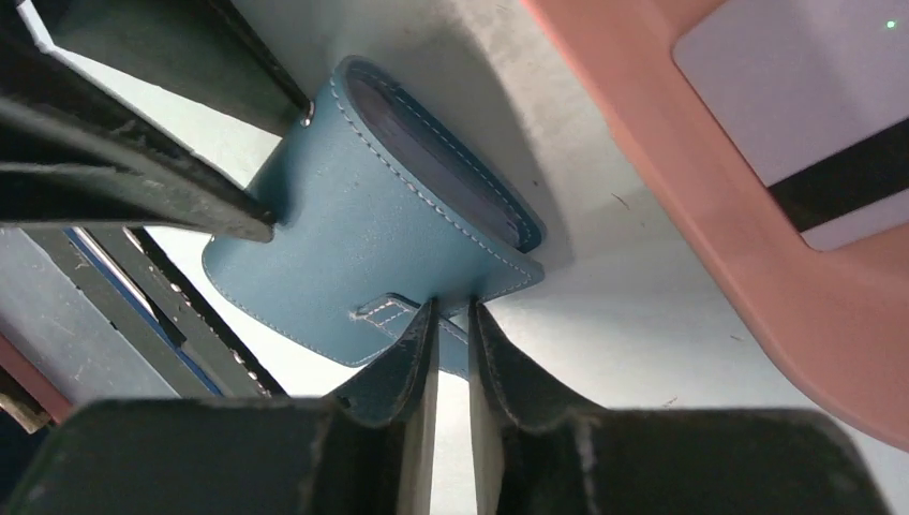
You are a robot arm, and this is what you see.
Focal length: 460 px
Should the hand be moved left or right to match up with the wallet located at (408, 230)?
Left.
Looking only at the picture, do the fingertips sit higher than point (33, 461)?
Yes.
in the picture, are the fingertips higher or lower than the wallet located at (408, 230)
Lower.
